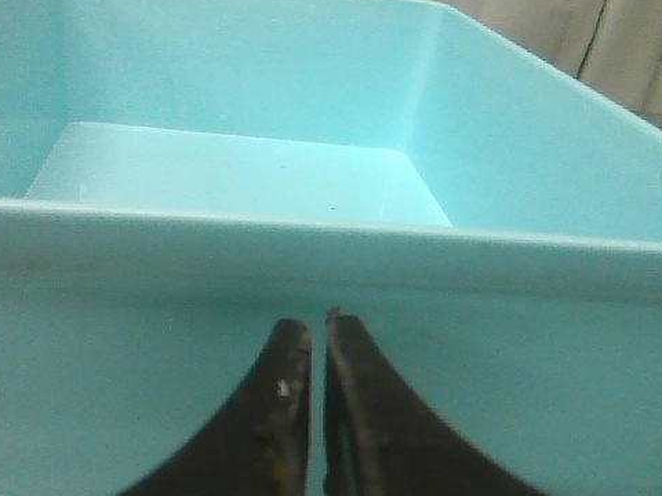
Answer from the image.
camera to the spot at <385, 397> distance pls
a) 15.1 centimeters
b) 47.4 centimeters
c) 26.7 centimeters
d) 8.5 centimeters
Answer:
d)
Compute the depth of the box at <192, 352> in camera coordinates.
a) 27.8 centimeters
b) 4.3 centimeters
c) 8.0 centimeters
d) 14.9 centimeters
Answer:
d)
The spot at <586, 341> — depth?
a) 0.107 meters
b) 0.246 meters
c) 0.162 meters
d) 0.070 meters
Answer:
c)
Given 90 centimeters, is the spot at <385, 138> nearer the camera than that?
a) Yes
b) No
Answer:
a)
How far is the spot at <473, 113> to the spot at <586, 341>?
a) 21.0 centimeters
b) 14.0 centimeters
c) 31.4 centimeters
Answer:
a)
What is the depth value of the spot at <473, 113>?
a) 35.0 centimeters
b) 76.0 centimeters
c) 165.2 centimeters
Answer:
a)
